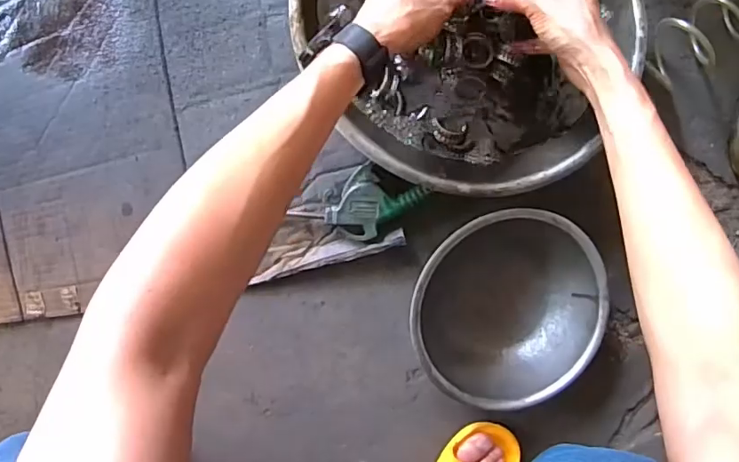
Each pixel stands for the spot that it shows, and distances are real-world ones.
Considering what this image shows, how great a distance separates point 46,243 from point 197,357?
386 millimetres

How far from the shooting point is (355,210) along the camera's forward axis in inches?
20.32

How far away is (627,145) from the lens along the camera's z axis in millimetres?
338

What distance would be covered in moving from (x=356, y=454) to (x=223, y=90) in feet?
1.354

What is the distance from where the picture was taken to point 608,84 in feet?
1.146

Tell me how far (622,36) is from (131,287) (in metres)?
0.475

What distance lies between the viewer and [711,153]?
1.751 ft

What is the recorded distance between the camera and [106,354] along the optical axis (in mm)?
219

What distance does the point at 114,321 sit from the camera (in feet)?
0.749

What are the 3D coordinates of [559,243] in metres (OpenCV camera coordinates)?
(0.189, 0.016, 0.525)

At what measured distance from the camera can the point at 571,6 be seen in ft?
1.207

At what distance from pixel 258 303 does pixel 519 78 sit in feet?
1.119

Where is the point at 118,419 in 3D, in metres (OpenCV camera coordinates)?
(-0.102, 0.082, 0.201)

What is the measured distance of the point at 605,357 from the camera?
55.1 centimetres

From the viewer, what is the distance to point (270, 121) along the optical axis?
30.7cm

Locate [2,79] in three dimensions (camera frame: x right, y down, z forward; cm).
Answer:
(-42.3, -15.9, 50.6)
